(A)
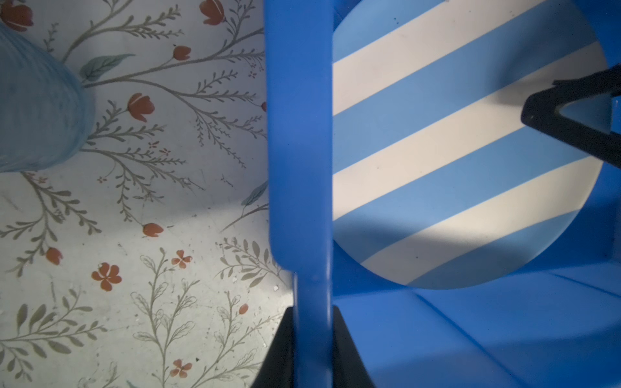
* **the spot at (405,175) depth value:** 15 centimetres
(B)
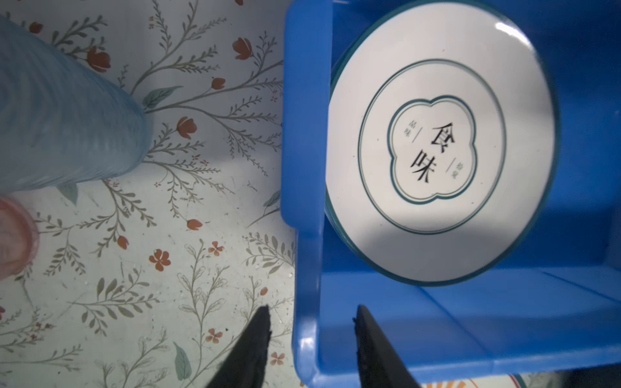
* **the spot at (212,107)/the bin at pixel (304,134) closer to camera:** The bin at pixel (304,134)
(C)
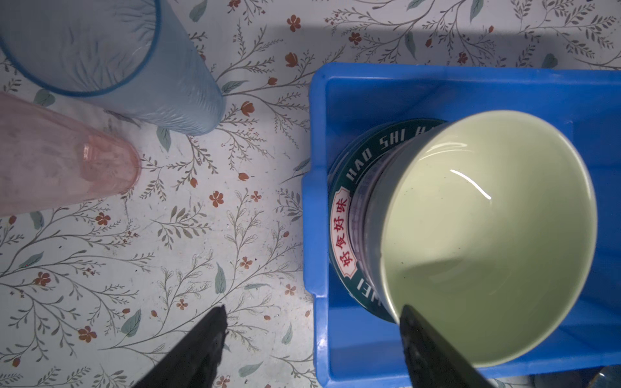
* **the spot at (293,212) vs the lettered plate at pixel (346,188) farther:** The spot at (293,212)
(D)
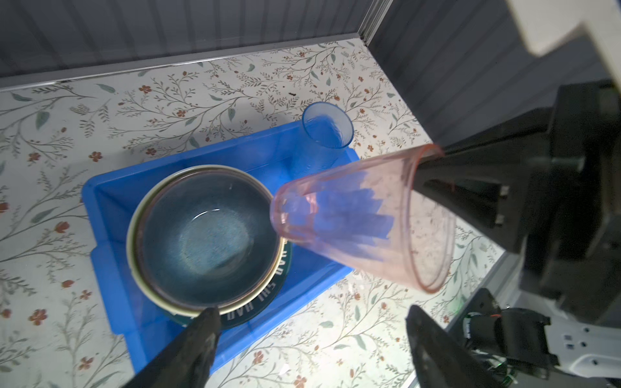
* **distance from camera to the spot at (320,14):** 59 centimetres
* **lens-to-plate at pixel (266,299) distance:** 31 centimetres
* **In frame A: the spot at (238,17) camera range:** 15 centimetres
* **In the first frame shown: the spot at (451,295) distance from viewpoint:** 16 centimetres
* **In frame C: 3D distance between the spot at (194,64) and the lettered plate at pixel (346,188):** 16 centimetres
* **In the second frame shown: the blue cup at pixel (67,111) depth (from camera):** 10 centimetres
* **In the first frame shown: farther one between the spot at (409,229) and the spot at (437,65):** The spot at (409,229)
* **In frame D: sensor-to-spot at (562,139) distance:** 10 centimetres
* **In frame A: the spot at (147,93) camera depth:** 14 centimetres
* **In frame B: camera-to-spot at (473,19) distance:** 16 centimetres
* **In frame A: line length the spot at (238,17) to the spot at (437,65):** 13 centimetres
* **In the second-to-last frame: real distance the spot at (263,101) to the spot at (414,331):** 25 centimetres
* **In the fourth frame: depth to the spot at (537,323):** 34 centimetres
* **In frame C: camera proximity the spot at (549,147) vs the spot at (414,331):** The spot at (414,331)
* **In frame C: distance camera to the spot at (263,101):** 26 centimetres
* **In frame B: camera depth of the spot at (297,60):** 9 centimetres
